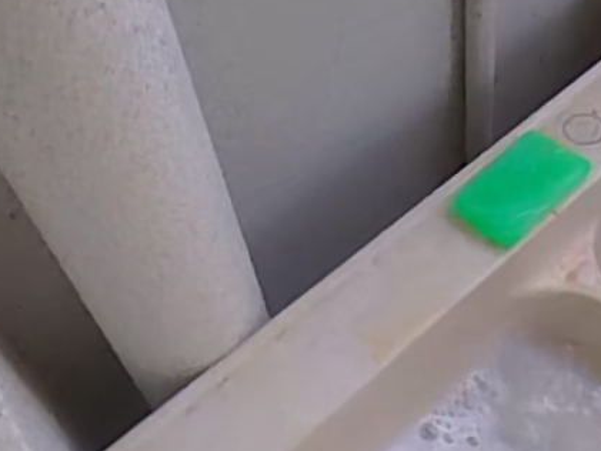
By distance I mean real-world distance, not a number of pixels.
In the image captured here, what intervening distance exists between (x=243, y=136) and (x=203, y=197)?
7.30 inches

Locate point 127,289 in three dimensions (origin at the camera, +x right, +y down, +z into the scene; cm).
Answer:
(-9.9, 3.6, 48.2)

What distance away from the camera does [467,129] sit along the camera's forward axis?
792mm

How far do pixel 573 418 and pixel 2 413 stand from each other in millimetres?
403

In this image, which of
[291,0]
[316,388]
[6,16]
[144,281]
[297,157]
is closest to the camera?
[6,16]

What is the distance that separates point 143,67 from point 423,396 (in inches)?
14.25

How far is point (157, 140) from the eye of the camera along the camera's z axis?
0.413m

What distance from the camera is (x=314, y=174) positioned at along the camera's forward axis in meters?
0.726

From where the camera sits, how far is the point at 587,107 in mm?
651

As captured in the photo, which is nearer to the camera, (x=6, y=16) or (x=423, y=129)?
(x=6, y=16)

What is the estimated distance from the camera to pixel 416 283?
57.8cm

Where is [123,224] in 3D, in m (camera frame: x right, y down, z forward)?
(-0.092, -0.001, 0.433)

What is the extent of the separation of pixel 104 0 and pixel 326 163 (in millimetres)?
396

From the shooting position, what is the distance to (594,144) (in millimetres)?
623

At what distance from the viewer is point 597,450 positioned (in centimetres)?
58.6

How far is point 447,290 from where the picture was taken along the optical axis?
56.8cm

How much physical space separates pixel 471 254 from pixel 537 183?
0.073m

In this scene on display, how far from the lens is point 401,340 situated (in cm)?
55.5

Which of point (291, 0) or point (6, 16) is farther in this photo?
point (291, 0)

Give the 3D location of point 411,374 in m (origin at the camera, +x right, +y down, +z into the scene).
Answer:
(0.086, 0.115, 0.628)

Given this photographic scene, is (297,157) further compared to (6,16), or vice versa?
(297,157)

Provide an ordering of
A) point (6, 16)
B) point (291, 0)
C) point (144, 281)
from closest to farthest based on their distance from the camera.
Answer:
point (6, 16)
point (144, 281)
point (291, 0)
